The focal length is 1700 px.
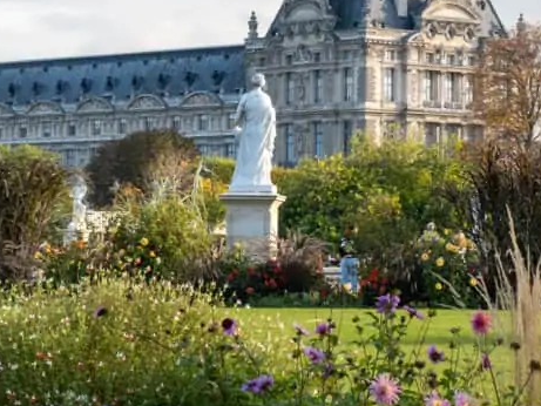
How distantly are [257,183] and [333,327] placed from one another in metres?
20.3

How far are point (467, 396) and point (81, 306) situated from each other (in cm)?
262

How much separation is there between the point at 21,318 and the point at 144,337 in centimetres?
90

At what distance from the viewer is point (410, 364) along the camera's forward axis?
669 centimetres

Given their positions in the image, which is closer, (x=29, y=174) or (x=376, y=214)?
(x=29, y=174)

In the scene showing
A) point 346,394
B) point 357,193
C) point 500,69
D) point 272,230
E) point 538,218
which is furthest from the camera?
point 500,69

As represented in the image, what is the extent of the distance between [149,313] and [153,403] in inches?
35.2

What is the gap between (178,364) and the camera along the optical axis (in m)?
7.72

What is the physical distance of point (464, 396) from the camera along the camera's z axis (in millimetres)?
6246

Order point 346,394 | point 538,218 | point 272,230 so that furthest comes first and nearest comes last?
point 272,230 → point 538,218 → point 346,394

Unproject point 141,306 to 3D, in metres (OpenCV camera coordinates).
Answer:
(-0.64, 0.51, 8.44)

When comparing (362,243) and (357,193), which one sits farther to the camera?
(357,193)

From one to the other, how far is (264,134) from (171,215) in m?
2.14

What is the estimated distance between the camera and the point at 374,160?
179 ft

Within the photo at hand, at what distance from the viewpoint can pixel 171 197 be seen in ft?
94.1

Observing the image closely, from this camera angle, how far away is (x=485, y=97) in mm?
66688

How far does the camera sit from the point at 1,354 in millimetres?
8258

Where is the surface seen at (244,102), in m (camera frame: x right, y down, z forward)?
(-0.41, -1.61, 27.34)

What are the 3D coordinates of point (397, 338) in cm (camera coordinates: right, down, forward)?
(51, 54, 682)

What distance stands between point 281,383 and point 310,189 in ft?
144

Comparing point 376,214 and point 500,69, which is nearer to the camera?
point 376,214

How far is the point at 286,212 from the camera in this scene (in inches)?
1967

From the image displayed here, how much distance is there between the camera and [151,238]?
1024 inches
